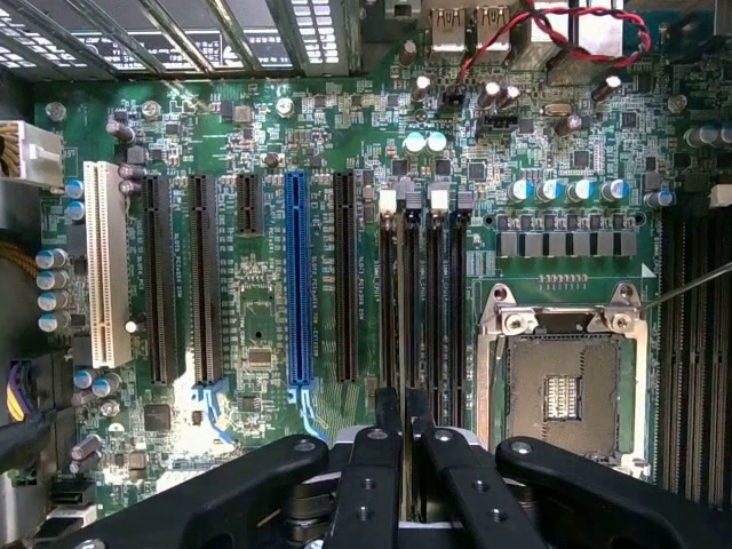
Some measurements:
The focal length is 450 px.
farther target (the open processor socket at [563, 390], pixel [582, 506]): the open processor socket at [563, 390]
